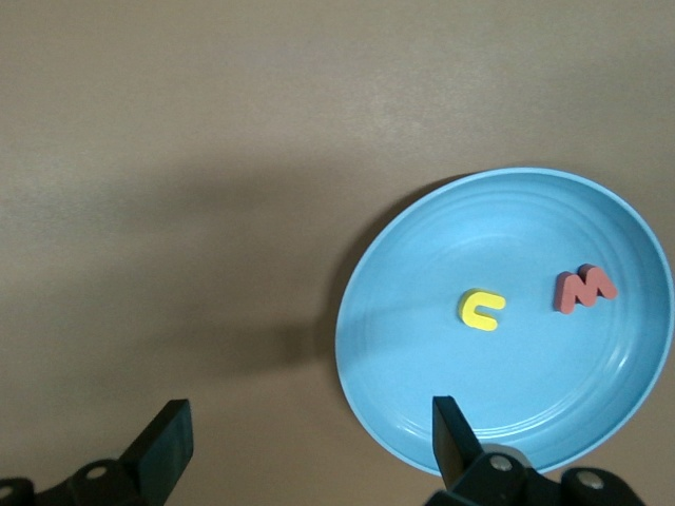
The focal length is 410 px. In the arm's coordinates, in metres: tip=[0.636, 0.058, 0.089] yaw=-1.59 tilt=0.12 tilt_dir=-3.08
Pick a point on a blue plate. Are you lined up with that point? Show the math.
Blue plate: pixel (422, 264)
Spot straight below the gripper: (319, 317)
Gap right in the picture ≈ 0.061 m
Gap up in the picture ≈ 0.034 m
Picture right, in the arm's axes = (cos(yaw), sin(yaw)) = (cos(-1.59), sin(-1.59)) = (-0.019, -1.000)
Picture up, in the arm's axes = (-sin(yaw), cos(yaw)) = (1.000, -0.019)
Move = gap right × picture right + gap up × picture up = 0.061 × (-0.019, -1.000) + 0.034 × (1.000, -0.019) = (0.033, -0.062) m
Target = tip + move = (0.636, 0.058) + (0.033, -0.062) = (0.669, -0.004) m
Length of the move = √(0.033² + (-0.062)²) = 0.070 m
Lined up (within 0.02 m)? 0.070 ≥ 0.02, so no
